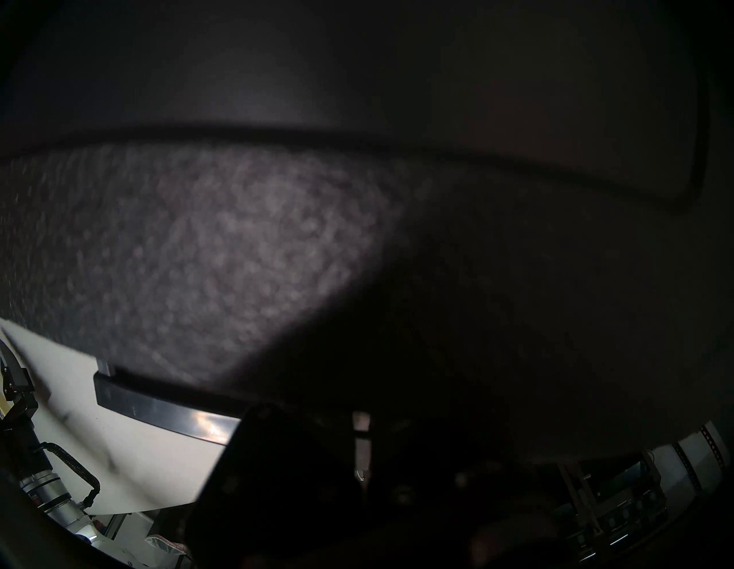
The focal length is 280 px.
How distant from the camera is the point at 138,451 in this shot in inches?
9.49

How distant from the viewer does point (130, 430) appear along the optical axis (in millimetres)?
226

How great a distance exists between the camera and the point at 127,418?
218 millimetres

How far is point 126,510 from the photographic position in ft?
1.146

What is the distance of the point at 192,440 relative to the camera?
21.7 cm

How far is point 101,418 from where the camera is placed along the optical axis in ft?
0.743

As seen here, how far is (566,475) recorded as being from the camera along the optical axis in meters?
1.267

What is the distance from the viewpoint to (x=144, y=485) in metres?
0.278
